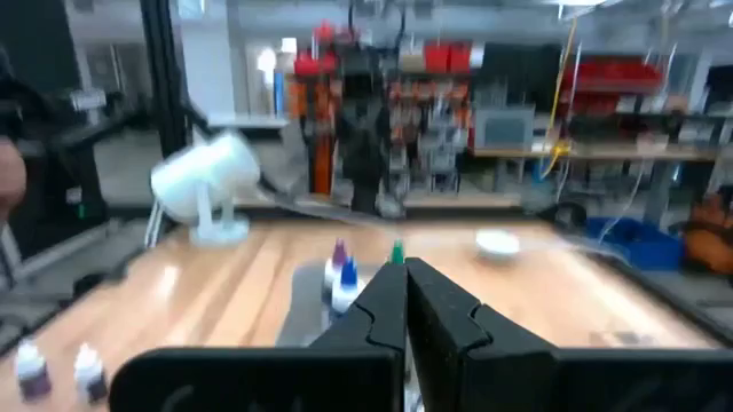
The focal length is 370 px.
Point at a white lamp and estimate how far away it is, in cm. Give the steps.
Location: (210, 172)
Edges: (190, 147), (238, 242)
Apparent size = sqrt((238 - 190)^2 + (242 - 147)^2) = 106 px
Actual size: about 17.9 cm
Depth = focal length * actual size / apparent size = 370 * 17.9 / 106 = 62.5 cm
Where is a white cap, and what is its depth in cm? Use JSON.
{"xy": [29, 359], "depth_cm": 30.5}
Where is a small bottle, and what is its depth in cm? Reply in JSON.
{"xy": [89, 378], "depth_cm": 29.6}
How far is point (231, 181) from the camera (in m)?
0.618
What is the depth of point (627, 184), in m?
3.504
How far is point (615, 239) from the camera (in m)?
2.285
